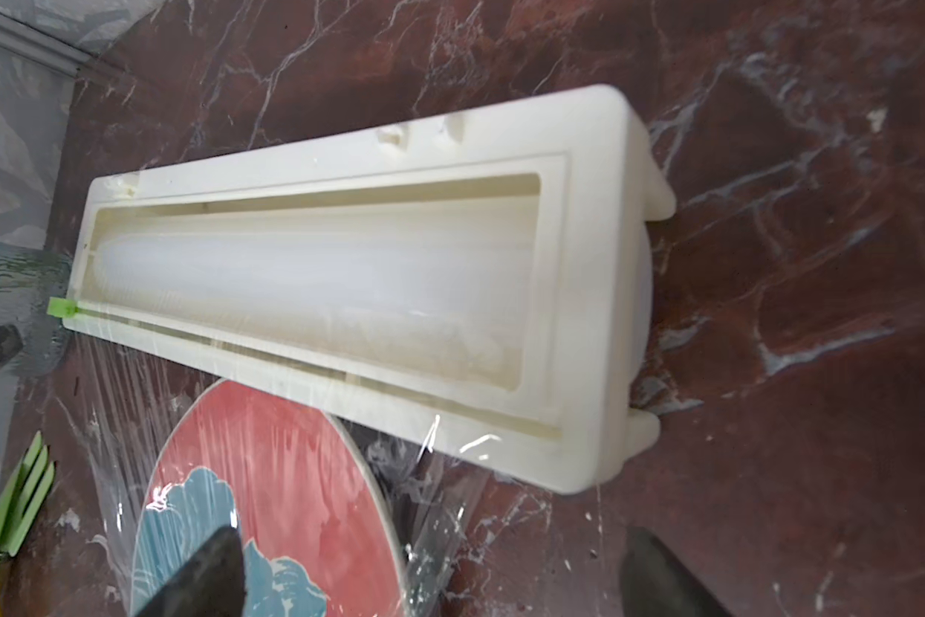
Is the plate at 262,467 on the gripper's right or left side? left
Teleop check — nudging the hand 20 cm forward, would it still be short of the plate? no
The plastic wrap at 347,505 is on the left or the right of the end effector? left
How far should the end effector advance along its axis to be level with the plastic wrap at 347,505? about 9 cm
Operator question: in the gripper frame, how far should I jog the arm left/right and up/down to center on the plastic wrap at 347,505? 4 cm to the left; 10 cm down
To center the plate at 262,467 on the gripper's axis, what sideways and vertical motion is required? 9 cm to the left; 13 cm down
